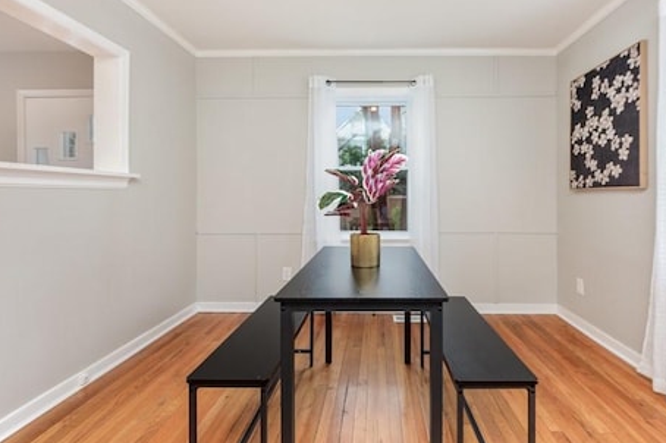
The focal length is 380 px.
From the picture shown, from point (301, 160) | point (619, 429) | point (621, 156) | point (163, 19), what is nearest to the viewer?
point (619, 429)

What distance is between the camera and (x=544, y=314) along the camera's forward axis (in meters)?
3.42

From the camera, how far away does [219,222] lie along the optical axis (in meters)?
3.79

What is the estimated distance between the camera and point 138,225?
2917mm

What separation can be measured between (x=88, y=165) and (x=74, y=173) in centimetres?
168

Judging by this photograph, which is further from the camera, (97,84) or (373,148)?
(373,148)

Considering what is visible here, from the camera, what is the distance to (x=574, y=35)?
2885 millimetres

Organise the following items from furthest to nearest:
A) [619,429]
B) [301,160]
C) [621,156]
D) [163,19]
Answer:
[301,160] → [163,19] → [621,156] → [619,429]

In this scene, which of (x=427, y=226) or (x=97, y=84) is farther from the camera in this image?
(x=427, y=226)

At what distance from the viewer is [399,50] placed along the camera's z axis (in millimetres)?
3383

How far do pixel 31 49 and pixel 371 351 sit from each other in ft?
12.8

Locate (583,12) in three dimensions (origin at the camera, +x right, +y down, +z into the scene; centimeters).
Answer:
(187, -156, 255)

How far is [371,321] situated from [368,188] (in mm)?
2037

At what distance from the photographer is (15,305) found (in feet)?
6.63

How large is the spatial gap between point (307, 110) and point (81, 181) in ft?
6.24

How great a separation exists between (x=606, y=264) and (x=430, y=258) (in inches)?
53.3

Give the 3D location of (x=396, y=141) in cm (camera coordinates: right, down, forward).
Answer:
(64, -80, 364)

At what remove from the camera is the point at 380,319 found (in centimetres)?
349

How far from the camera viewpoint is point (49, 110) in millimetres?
3654

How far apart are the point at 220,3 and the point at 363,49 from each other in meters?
1.29

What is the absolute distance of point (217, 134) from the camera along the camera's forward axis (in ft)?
12.2

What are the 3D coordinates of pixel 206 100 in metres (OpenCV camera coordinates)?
(-1.18, -1.17, 3.69)

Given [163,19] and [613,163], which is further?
[163,19]
